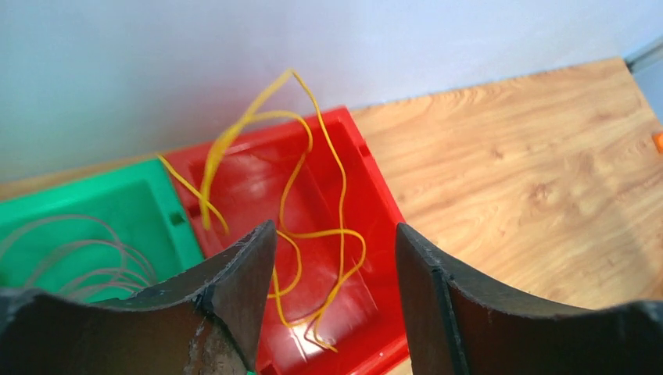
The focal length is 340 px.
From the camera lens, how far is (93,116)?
0.188 metres

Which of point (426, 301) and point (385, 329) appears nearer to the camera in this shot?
point (426, 301)

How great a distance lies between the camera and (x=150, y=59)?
0.166 m

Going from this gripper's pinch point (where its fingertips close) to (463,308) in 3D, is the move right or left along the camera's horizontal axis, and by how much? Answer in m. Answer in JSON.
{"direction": "right", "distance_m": 0.028}

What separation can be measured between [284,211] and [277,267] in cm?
4.4

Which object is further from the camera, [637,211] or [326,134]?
[637,211]

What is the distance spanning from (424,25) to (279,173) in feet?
0.503

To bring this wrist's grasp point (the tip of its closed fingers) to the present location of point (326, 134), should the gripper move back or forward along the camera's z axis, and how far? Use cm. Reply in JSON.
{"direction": "forward", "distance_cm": 7.5}

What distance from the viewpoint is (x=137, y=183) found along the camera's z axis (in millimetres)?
169

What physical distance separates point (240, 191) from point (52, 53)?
140 mm

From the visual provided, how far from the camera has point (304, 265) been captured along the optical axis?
26.4 centimetres

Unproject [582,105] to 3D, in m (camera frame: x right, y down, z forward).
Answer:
(0.358, -0.124, 0.488)

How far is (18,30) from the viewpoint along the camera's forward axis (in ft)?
0.415

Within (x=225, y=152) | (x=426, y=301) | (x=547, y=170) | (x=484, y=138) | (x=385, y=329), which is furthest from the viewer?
(x=547, y=170)

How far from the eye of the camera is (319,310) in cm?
25.7

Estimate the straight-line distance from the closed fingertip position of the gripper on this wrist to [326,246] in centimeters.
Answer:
12.9

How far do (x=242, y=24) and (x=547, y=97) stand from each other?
448 millimetres

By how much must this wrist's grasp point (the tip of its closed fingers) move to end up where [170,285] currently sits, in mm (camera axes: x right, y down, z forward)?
(-39, 5, -69)

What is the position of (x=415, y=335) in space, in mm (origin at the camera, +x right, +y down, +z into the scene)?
(25, 47, 110)

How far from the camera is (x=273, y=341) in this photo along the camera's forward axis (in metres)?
0.239

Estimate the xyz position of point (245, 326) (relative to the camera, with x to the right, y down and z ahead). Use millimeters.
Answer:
(-27, 40, 99)

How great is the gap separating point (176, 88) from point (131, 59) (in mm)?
34

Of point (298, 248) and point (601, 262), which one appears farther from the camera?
point (601, 262)

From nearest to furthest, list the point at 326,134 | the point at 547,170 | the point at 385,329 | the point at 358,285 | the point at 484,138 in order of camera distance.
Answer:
1. the point at 326,134
2. the point at 385,329
3. the point at 358,285
4. the point at 484,138
5. the point at 547,170

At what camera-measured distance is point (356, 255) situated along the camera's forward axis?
27.0 centimetres

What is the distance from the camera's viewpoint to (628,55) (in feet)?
1.984

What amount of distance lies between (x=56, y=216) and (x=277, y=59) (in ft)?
0.467
